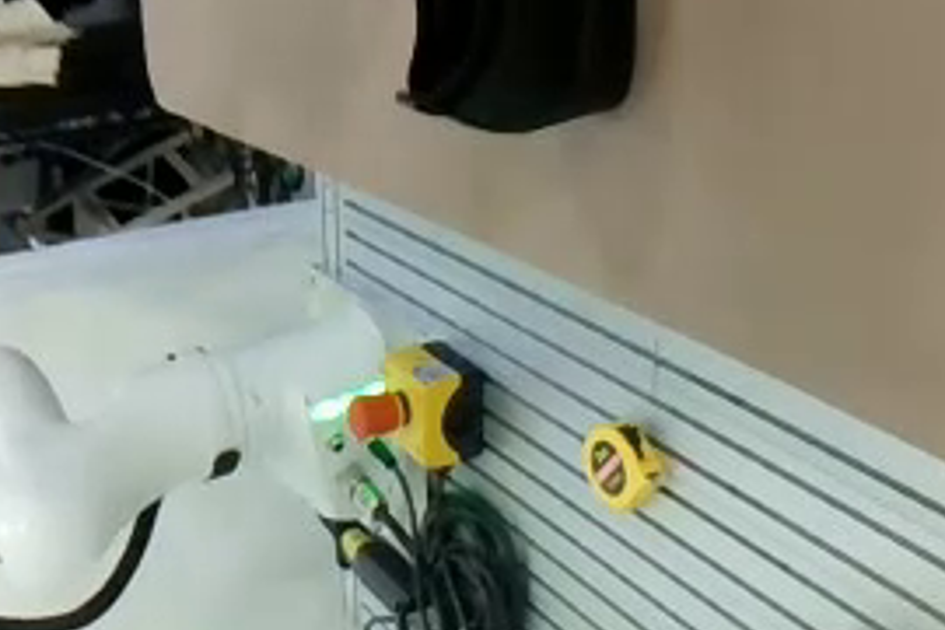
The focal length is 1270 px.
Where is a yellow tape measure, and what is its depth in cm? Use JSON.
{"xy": [621, 456], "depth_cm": 85.1}
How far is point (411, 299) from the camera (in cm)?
111.5
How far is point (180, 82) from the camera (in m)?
1.094
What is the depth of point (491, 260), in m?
0.983
